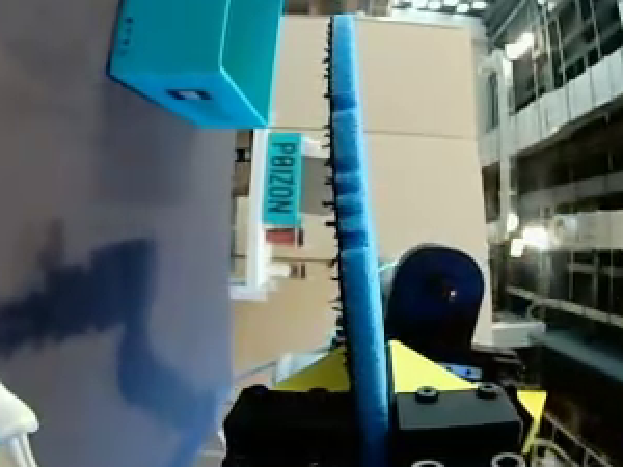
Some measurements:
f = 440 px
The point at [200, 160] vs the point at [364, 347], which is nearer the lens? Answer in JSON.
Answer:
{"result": "point at [364, 347]"}
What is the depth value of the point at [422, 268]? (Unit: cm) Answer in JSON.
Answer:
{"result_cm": 30.7}
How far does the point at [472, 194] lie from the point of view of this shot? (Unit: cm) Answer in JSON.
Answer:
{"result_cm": 248.1}
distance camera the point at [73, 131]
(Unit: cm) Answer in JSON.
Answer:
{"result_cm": 39.7}
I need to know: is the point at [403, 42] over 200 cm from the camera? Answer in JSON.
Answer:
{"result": true}
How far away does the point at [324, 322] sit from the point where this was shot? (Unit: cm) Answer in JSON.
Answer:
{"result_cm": 224.7}
